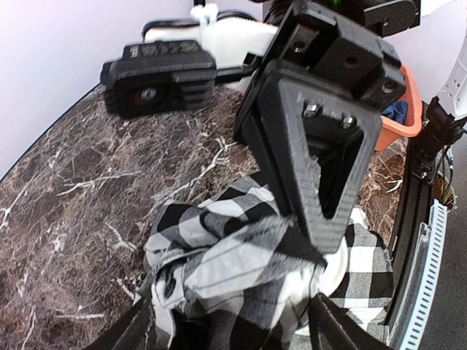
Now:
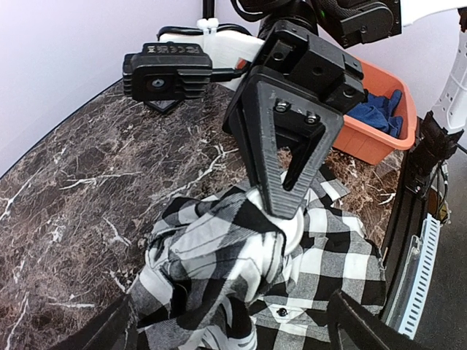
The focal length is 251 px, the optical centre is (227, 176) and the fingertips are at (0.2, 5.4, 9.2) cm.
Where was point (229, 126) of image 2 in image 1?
[242, 136]
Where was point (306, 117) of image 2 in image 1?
[341, 121]
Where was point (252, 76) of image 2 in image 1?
[270, 75]
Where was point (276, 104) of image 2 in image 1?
[305, 109]
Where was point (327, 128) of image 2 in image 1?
[366, 133]
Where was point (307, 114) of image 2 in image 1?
[342, 117]
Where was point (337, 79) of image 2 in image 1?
[374, 70]
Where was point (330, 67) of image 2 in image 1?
[365, 56]
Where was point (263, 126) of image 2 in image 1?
[292, 140]
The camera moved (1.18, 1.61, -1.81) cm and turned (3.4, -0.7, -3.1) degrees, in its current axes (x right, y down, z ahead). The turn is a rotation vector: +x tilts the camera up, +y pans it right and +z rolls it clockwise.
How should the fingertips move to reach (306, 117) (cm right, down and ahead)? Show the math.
Match in image 1: (341, 121)
Lens distortion: too large to triangulate
Depth by eye ≈ 14.2 cm
Right of the camera ≈ 4.7 cm
Down from the camera ≈ -3.5 cm
From the fingertips = (right, down, depth) - fingertips = (4.7, -3.5, 14.2) - (0.2, 5.4, 9.2) = (4.5, -8.9, 5.0) cm
If I closed now, would that point be between the fingertips? no
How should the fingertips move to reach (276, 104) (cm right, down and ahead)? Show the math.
Match in image 1: (305, 109)
Lens distortion: small
With the camera's turn undone = (305, 109) rotated by (-3.4, 0.7, 3.1) degrees = (310, 129)
Disparity in x = 310 - 276 = 34 px
Pixels from centre = 310 - 227 = 83 px
Depth = (focal length × move right - pixels from centre × move ahead) / disparity = (251 × 1.18 - 83 × (-1.81)) / 34 = (296.18 - (-150.23)) / 34 = 446.41 / 34 = 13.1 cm
Right of the camera ≈ 2.7 cm
Down from the camera ≈ -3.9 cm
From the fingertips = (right, down, depth) - fingertips = (2.7, -3.9, 13.1) - (0.2, 5.4, 9.2) = (2.5, -9.3, 3.9) cm
If I closed now, would that point be between the fingertips? no
